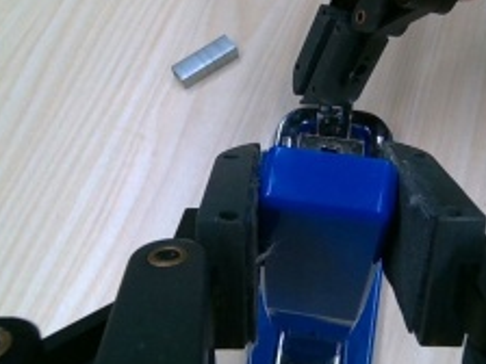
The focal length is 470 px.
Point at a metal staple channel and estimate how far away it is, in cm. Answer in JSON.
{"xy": [215, 55], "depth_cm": 25.8}
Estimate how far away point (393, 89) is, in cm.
25.0
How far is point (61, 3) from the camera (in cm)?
29.5
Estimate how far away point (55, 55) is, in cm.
27.6
